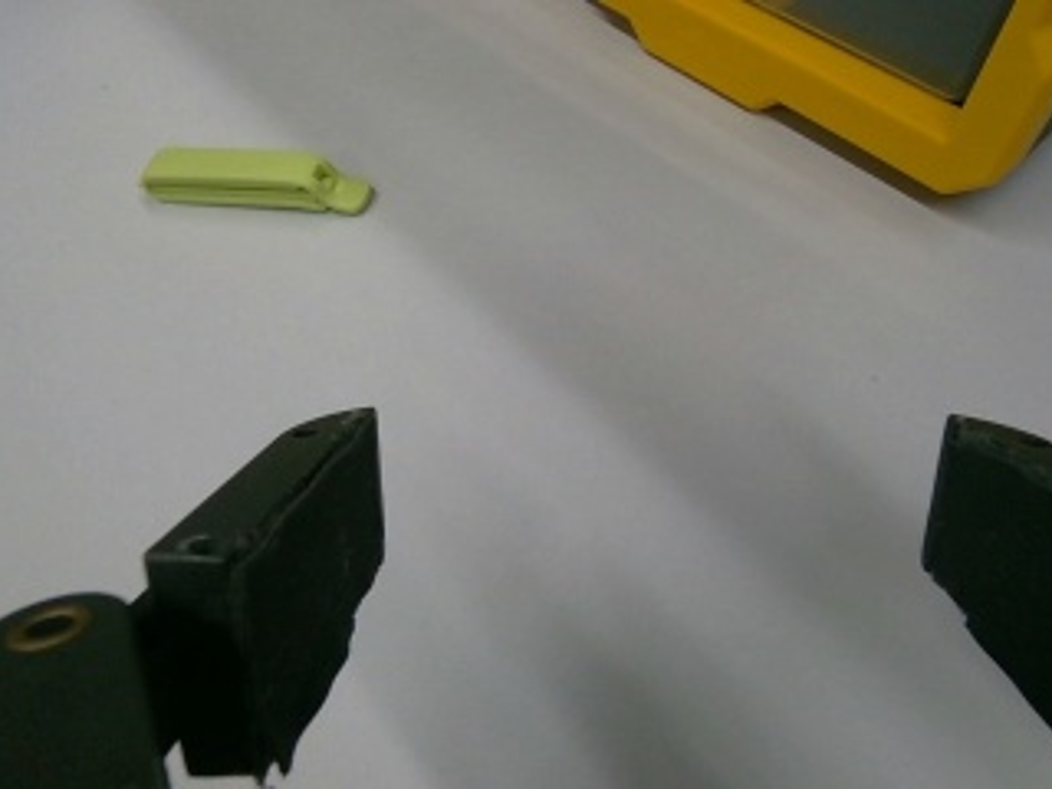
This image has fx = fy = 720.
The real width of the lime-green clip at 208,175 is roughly 1.6 centimetres.
